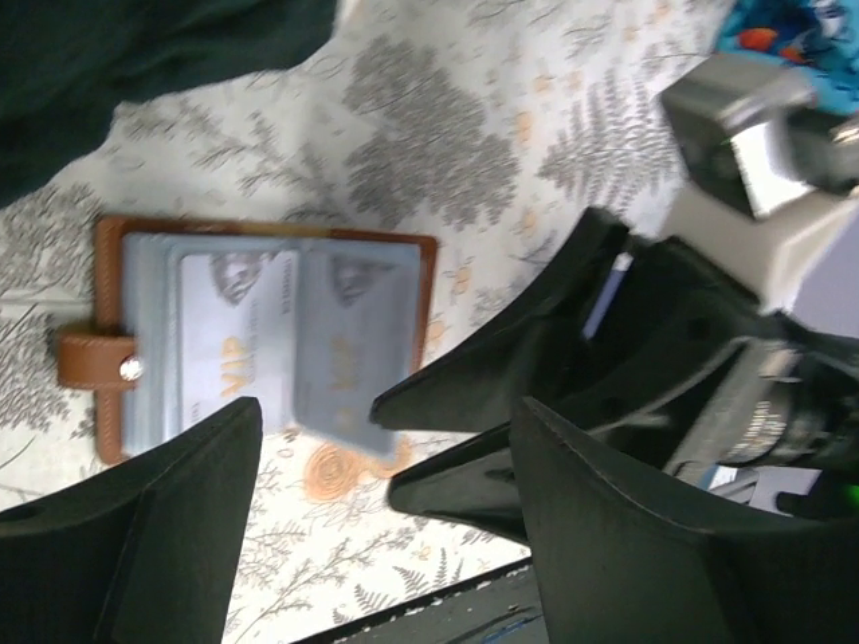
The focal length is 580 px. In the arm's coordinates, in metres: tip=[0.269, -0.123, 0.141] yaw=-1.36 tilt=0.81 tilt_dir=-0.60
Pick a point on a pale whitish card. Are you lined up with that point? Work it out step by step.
Pale whitish card: pixel (236, 285)
Going straight down, the gripper lands at: (220, 297)
Offset right in the picture ≈ 0.008 m
Offset up in the picture ≈ 0.004 m
Picture right, in the arm's axes = (cos(yaw), sin(yaw)) = (cos(-1.36), sin(-1.36)) = (0.209, -0.978)
Picture up, in the arm's axes = (-sin(yaw), cos(yaw)) = (0.978, 0.209)
Move = offset right × picture right + offset up × picture up = 0.008 × (0.209, -0.978) + 0.004 × (0.978, 0.209) = (0.006, -0.007) m
New position = tip + move = (0.269, -0.123) + (0.006, -0.007) = (0.275, -0.130) m
Length of the move = √(0.006² + (-0.007)²) = 0.009 m
Lined up (within 0.02 m)? 0.009 < 0.02, so yes
